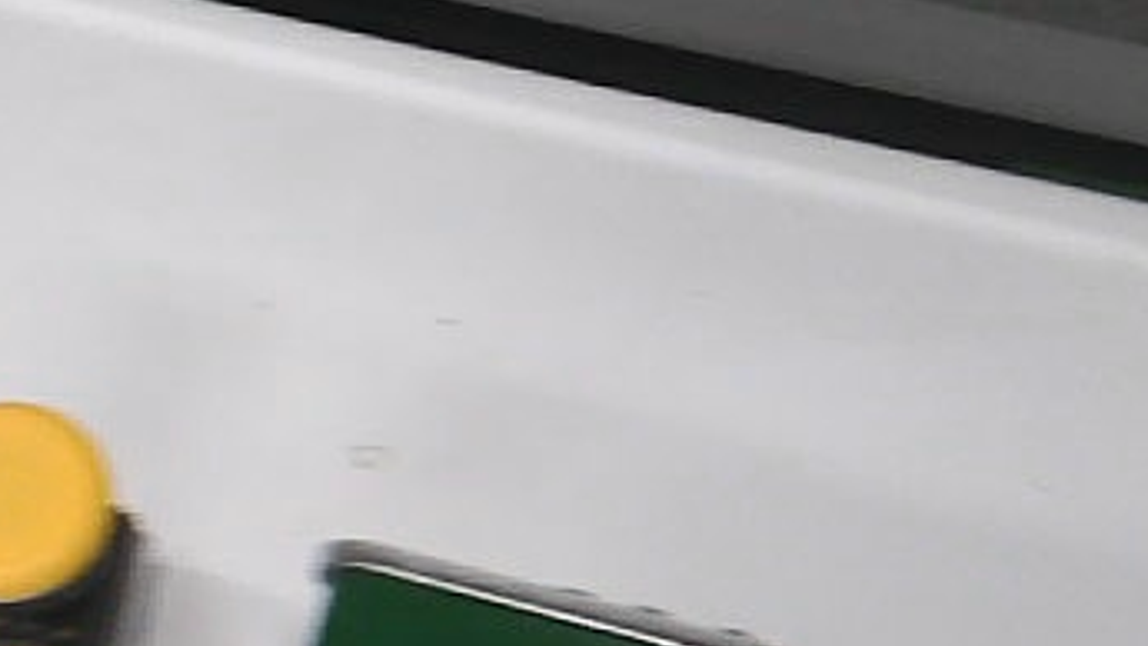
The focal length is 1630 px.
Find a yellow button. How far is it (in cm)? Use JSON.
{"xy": [8, 501], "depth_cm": 28.6}
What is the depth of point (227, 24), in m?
0.423
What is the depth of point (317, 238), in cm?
39.6
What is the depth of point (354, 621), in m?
0.283
